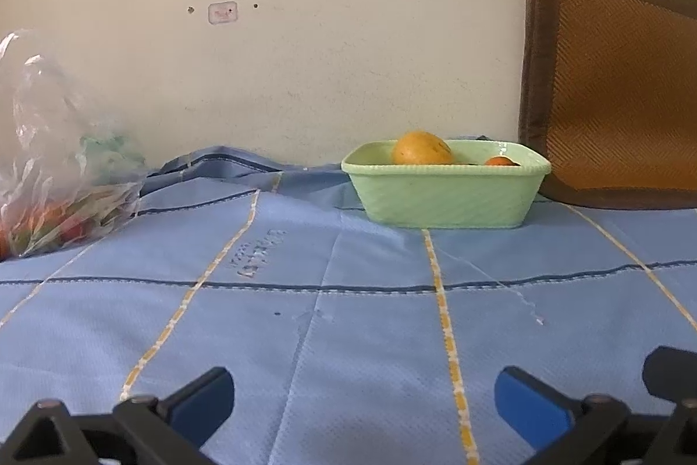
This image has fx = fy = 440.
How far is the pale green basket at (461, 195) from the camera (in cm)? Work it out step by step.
Real size ~ 15.1 cm
Opposite edges: (353, 183), (540, 183)
Size in pixels = 540 - 353 = 187 px
Depth = focal length * real size / size in pixels = 440 * 15.1 / 187 = 35.5 cm
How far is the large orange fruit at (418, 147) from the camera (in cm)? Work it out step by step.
Real size ~ 5.7 cm
Opposite edges: (394, 147), (449, 147)
Size in pixels = 449 - 394 = 55 px
Depth = focal length * real size / size in pixels = 440 * 5.7 / 55 = 45.6 cm
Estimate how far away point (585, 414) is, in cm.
9.1
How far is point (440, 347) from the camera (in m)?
0.214
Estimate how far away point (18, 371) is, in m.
0.194
